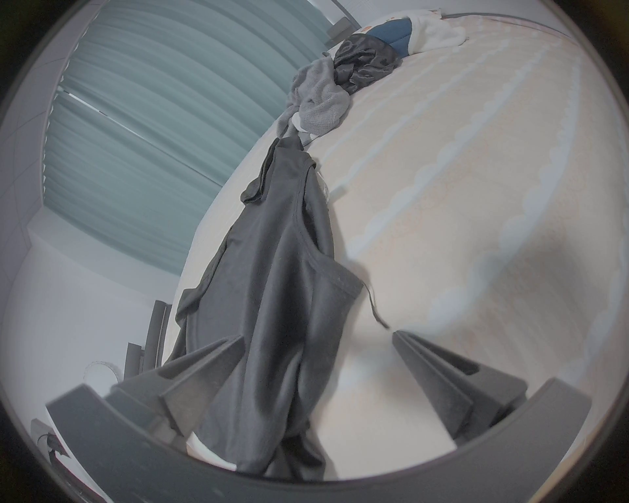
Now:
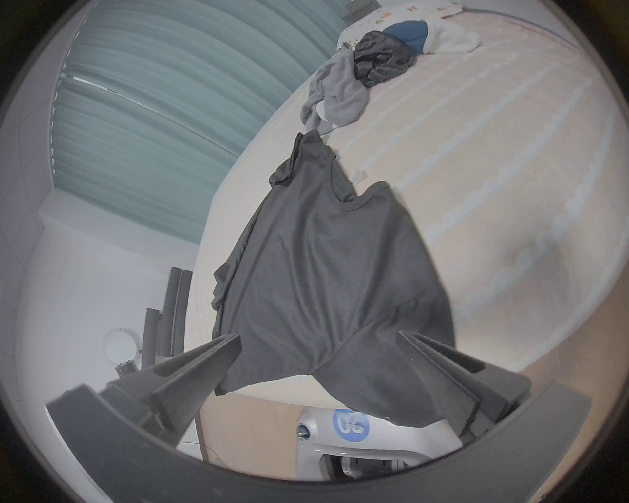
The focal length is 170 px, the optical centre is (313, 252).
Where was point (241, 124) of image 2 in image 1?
[226, 153]
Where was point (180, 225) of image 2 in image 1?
[165, 256]
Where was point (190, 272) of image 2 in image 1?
[170, 305]
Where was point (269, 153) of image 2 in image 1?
[246, 178]
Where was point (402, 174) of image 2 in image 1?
[410, 173]
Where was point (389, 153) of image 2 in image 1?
[385, 149]
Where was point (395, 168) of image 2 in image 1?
[398, 167]
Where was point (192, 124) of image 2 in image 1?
[177, 152]
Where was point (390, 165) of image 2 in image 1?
[390, 164]
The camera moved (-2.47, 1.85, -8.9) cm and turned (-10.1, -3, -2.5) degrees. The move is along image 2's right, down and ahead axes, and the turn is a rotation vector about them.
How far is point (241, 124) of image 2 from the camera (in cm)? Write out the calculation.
Match in image 1: (226, 153)
Lens distortion: too large to triangulate
Depth ≈ 120.5 cm
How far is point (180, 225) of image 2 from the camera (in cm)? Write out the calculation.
Match in image 1: (165, 256)
Lens distortion: too large to triangulate
Depth ≈ 197.9 cm
